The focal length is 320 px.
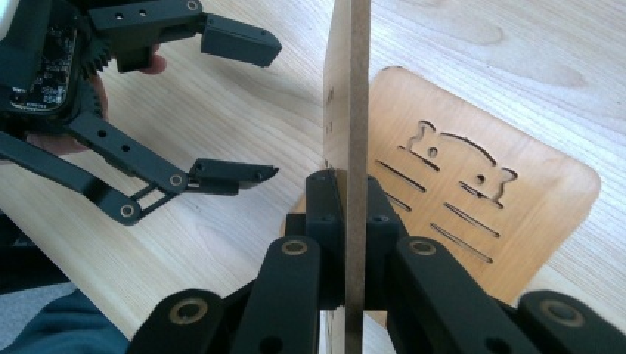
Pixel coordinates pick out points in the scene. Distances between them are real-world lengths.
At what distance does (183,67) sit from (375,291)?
0.234 metres

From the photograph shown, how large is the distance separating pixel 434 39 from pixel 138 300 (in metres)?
0.304

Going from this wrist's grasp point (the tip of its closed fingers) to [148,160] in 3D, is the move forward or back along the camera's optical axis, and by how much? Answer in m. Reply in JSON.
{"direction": "forward", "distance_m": 0.022}

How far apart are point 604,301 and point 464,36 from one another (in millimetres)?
173

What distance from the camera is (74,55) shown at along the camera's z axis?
12.8 cm

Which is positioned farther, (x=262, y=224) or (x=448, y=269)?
(x=262, y=224)

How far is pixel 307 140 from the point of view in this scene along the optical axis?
0.224 meters

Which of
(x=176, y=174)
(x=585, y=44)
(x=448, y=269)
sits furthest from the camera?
(x=585, y=44)

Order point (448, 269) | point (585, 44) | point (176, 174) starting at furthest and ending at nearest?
point (585, 44)
point (176, 174)
point (448, 269)

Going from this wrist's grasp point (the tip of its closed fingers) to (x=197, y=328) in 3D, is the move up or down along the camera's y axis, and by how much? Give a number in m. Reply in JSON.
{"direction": "down", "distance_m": 0.018}

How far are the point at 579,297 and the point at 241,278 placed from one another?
21.6 cm

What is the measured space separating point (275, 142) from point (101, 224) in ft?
0.588

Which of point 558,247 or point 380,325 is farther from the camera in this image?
point 380,325

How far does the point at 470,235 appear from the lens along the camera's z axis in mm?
190

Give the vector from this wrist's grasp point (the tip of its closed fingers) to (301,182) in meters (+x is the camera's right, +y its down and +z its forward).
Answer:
(-0.016, -0.003, 0.114)

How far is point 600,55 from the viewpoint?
175 mm

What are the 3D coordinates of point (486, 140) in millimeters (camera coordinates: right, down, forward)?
(101, -21, 185)

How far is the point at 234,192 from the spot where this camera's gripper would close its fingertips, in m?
0.062

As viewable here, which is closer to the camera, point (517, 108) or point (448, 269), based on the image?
point (448, 269)

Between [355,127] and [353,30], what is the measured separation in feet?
0.065

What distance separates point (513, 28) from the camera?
18.6 cm

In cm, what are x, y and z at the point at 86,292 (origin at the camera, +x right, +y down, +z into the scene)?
(-20.4, 10.5, 28.8)

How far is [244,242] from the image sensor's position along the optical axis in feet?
0.791

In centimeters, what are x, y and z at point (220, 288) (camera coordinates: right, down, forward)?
(-7.1, 8.7, 24.8)

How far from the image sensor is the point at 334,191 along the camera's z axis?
0.096 meters

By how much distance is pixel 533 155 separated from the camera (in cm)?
17.9

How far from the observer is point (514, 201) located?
183 mm
